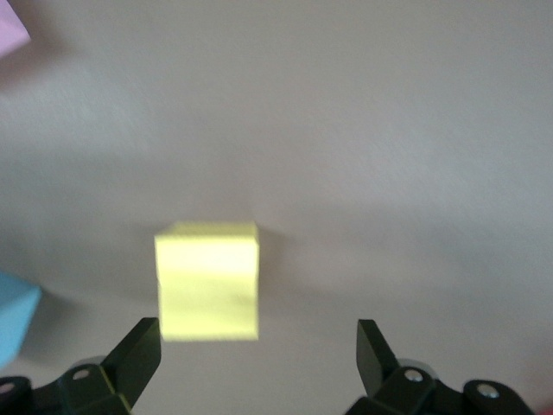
Which way should I slide the crop box to centre the light blue block located at column 20, row 296, right or left? Left.
Passing an item from the spot of the yellow block located at column 208, row 259 to the spot of the light blue block located at column 20, row 296, which image direction does it move: right or left? Left.
Suppose something hits the pink block located at column 14, row 36 on the side next to the yellow block located at column 208, row 259. Does the pink block located at column 14, row 36 move left or right in the image? Left.
Sweeping your gaze down the frame from its upper edge, which would you notice first, the pink block located at column 14, row 36 or the light blue block located at column 20, row 296? The pink block.
Suppose you tipped the photo onto its side so its top edge faced right. Which of the pink block located at column 14, row 36 or the light blue block located at column 20, row 296 would sit nearer the left edge? The light blue block.
